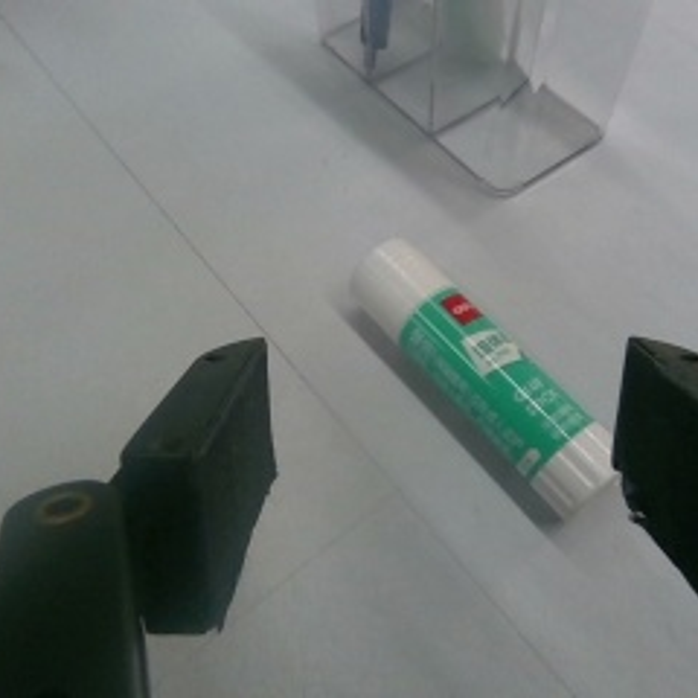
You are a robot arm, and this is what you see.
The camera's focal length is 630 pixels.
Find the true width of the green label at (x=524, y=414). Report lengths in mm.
22 mm.
